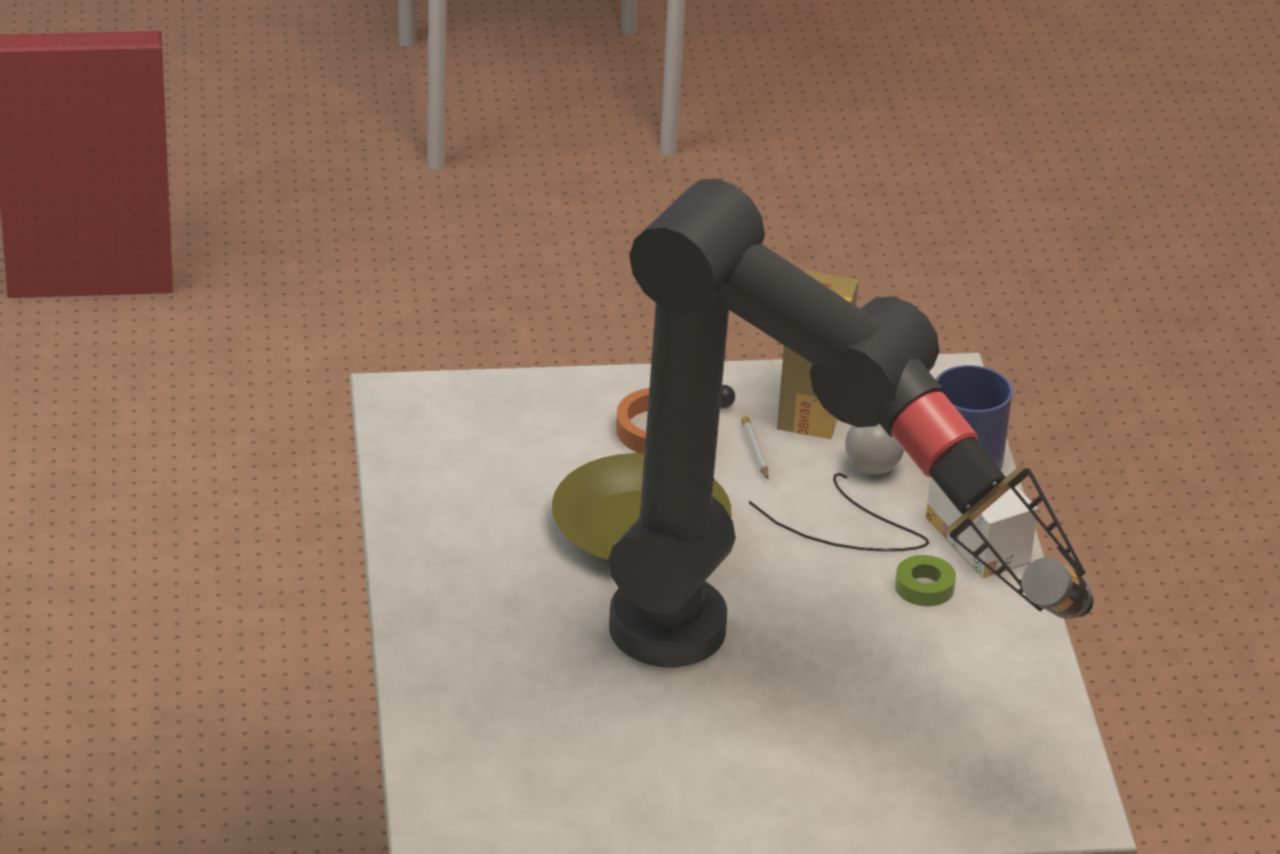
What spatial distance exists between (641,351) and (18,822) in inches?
51.95

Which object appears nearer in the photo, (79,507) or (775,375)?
(775,375)

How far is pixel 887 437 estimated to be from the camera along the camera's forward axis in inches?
158.16

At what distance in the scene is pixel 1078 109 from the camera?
6.045m

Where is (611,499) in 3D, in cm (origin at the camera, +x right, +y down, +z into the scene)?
(-3.1, 8.0, 399.6)

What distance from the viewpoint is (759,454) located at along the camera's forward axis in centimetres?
406.3

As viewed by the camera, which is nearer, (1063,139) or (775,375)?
(775,375)

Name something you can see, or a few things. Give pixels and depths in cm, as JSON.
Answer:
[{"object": "pencil", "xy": [755, 446], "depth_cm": 407.5}]

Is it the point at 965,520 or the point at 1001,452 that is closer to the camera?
the point at 965,520

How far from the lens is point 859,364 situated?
3.584m

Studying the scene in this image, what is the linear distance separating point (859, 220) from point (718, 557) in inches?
81.55

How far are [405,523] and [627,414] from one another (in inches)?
12.06

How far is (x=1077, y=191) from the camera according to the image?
5.846 m

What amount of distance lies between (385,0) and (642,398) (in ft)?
7.452

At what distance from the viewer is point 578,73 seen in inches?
239.01

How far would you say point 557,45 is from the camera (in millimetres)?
6140

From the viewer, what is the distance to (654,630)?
3774 millimetres

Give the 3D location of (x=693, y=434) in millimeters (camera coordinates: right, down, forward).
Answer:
(53, 7, 3624)
